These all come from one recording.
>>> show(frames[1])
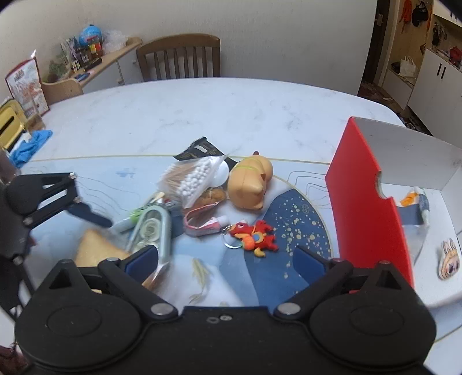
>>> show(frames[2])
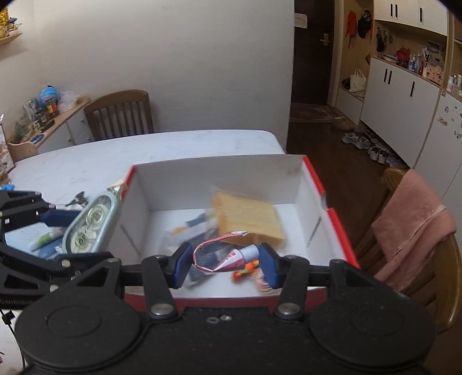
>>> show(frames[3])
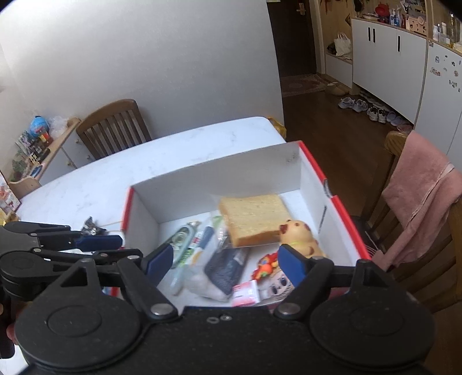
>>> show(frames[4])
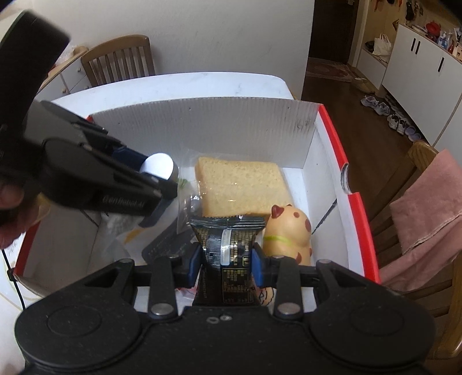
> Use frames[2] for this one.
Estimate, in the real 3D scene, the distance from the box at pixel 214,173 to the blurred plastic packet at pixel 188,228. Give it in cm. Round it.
11 centimetres.
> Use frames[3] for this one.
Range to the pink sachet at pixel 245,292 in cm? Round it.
25 centimetres.
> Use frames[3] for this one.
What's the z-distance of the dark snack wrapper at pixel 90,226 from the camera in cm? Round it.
40 centimetres.
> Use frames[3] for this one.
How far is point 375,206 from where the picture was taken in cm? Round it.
58 centimetres.
